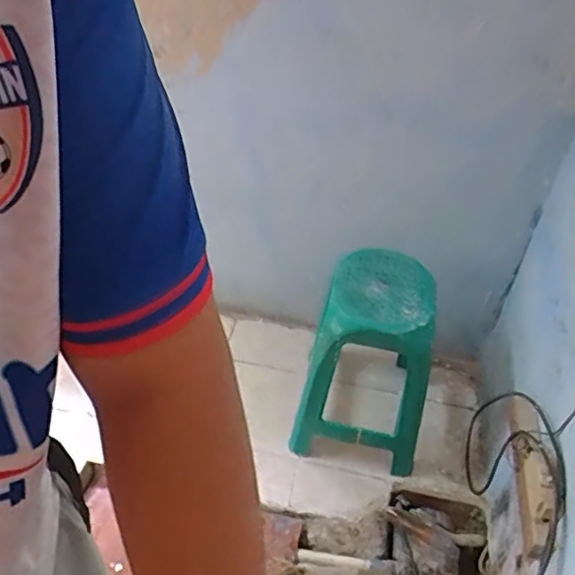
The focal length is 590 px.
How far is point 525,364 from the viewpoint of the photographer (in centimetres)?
142.1

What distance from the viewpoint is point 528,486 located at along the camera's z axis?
1110 millimetres

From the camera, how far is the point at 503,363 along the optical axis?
5.192ft

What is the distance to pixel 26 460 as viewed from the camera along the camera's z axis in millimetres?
315

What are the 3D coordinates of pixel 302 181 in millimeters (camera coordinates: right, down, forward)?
(46, -331, 1845)

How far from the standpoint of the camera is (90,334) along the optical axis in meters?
0.291

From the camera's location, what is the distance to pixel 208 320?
1.078ft

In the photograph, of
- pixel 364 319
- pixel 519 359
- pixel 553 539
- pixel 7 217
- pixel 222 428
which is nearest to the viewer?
pixel 7 217

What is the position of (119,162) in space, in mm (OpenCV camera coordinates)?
(-74, -55, 262)

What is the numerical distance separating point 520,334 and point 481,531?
19.48 inches

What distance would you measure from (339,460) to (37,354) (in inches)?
51.89

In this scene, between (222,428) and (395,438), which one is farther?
(395,438)

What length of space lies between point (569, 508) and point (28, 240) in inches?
42.20

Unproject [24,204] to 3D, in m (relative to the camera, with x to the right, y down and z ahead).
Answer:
(-0.112, -0.036, 0.255)

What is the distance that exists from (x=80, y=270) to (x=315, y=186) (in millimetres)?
1613

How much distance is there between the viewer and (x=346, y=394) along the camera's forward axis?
1.765 meters

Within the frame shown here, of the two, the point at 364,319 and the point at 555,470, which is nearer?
the point at 555,470

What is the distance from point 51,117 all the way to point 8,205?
4.4 centimetres

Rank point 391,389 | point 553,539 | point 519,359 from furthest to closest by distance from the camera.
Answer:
point 391,389
point 519,359
point 553,539

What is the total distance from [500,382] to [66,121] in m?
1.528

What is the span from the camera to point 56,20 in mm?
228

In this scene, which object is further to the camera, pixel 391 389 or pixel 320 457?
pixel 391 389

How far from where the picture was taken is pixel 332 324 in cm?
140.9
